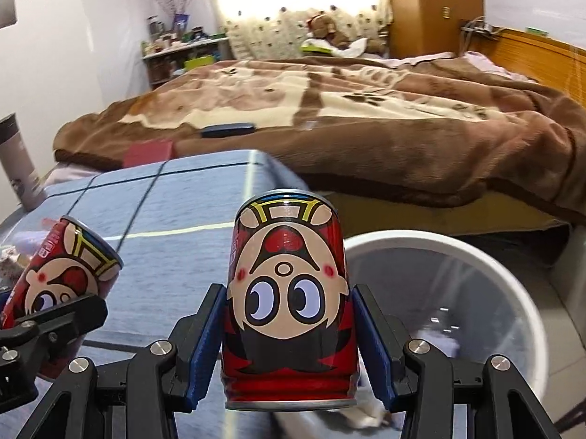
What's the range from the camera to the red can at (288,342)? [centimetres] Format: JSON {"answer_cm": 8.3}
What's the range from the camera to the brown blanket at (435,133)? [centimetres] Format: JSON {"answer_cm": 58.6}
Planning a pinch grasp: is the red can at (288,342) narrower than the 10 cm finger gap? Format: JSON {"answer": true}
